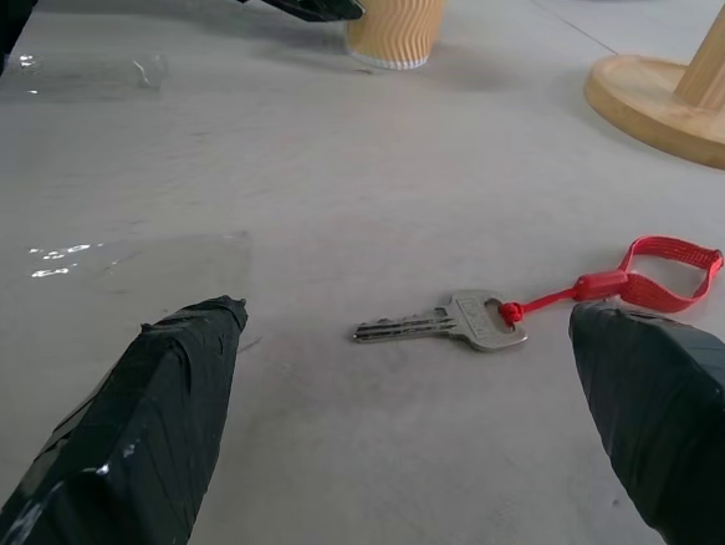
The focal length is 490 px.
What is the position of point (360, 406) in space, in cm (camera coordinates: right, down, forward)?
(-0.1, 3.5, 12.7)

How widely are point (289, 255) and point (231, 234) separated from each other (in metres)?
0.022

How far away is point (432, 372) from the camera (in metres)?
0.138

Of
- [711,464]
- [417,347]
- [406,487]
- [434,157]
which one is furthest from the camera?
[434,157]

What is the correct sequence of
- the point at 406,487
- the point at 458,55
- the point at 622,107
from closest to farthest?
1. the point at 406,487
2. the point at 622,107
3. the point at 458,55

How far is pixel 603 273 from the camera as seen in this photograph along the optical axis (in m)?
0.165

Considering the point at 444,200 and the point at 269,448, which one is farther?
the point at 444,200

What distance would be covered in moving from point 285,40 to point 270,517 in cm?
28.3

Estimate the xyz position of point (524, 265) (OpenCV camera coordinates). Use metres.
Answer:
(0.058, -0.002, 0.175)

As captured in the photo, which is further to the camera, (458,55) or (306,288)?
(458,55)

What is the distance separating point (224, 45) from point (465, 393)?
0.824 ft

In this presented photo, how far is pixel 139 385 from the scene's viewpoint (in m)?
0.064

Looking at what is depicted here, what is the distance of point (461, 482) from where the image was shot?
11.5 centimetres

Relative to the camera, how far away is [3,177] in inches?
6.96

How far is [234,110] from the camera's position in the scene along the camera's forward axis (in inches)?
9.18

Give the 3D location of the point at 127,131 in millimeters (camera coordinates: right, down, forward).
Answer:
(-102, -61, 209)

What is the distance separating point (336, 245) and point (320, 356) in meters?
0.048

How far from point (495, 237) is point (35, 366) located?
0.153 metres

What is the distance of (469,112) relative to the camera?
10.37 inches

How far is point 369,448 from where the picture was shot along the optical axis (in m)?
0.119

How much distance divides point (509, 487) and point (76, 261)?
140mm

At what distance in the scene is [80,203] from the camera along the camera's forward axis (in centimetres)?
17.1

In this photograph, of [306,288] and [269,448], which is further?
[306,288]
